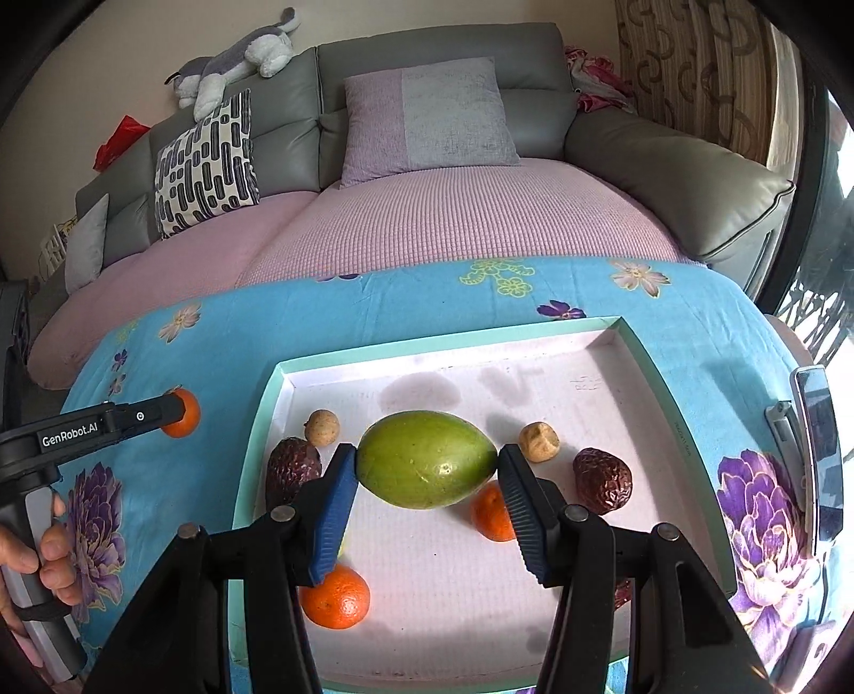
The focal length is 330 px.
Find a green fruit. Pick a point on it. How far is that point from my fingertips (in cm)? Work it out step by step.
Where the fingertips would meet: at (428, 457), depth ≈ 12.9 cm
Green fruit: at (419, 458), depth ≈ 10.7 cm
Forward = object depth - fingertip depth = 10.7 - 12.9 = -2.2 cm
Right of the fingertips ≈ -0.3 cm
Down from the fingertips ≈ -0.6 cm
Straight-line distance = √(forward² + right² + down²) = √((-2.2)² + (-0.3)² + (-0.6)²) = 2.3 cm
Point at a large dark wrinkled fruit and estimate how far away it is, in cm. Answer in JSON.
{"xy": [603, 478], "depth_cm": 15.5}
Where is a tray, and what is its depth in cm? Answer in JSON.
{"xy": [458, 617], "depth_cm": 14.2}
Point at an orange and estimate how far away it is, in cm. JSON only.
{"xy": [339, 603], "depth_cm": 12.9}
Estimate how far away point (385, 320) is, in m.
0.312
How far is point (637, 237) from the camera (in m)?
0.391
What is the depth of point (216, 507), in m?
0.200
